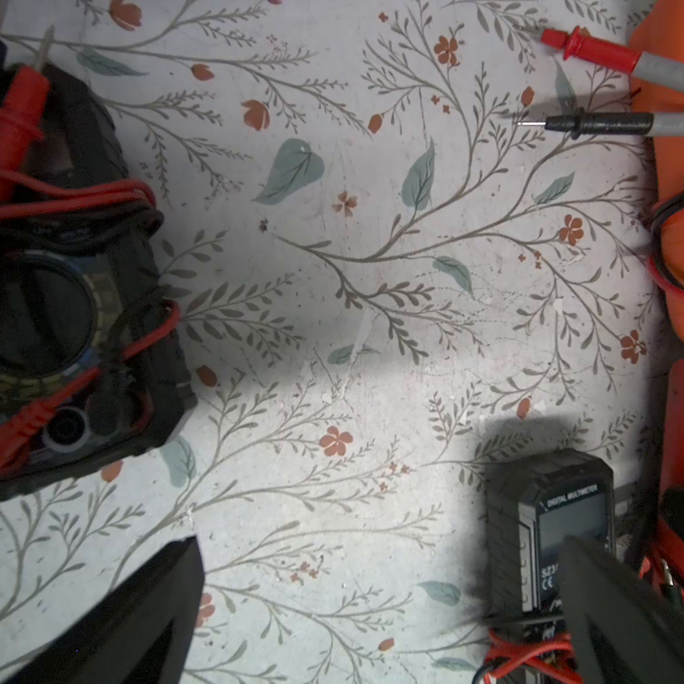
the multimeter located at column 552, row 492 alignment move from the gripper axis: 8.1 cm to the right and 4.8 cm down.
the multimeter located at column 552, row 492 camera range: 17.5 cm.
